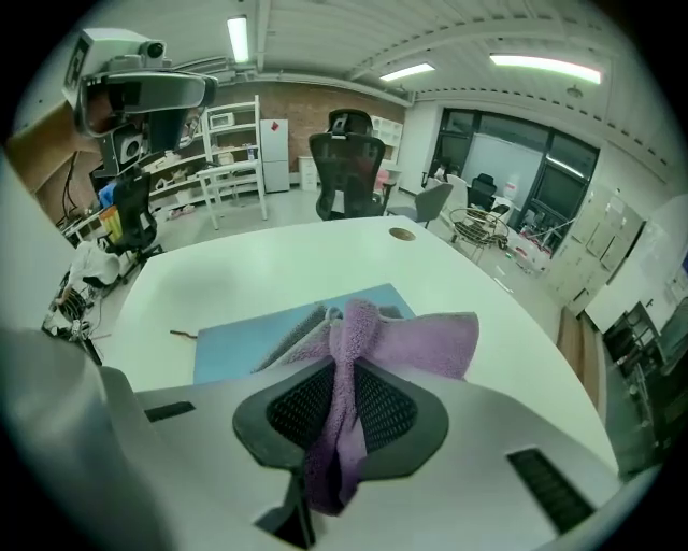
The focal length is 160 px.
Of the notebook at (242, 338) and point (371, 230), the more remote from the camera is point (371, 230).
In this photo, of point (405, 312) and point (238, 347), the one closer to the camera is point (238, 347).
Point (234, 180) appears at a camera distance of 1.676 m.
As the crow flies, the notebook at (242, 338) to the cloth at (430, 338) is 0.162 m.
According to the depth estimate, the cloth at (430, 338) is 0.118 m from the camera.
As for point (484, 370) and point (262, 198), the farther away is point (262, 198).
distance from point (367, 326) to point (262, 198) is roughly 2.355 m
